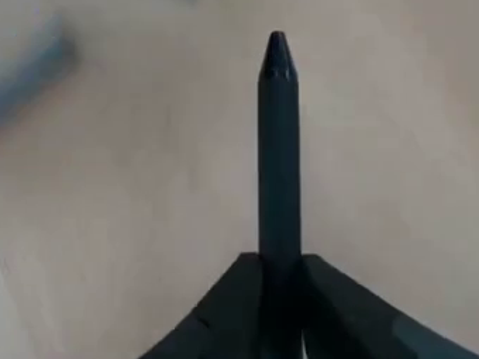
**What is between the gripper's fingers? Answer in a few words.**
A dark, pen-like stick

**Are the gripper fingertips closer than 0.08 metres to the black pen at (278, 144)?**
Yes.

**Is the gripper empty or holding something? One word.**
Holding

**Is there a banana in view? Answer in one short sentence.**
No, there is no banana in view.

